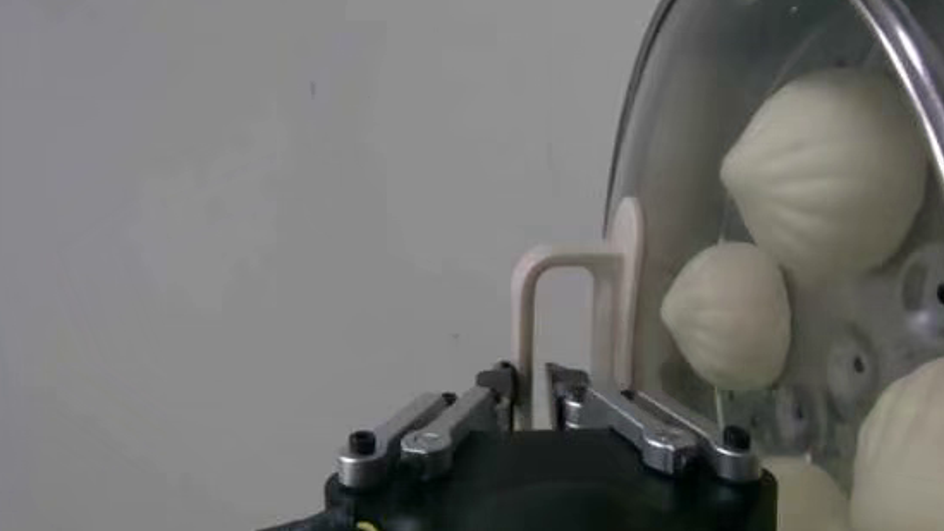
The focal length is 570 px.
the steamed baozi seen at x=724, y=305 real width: 60 mm.
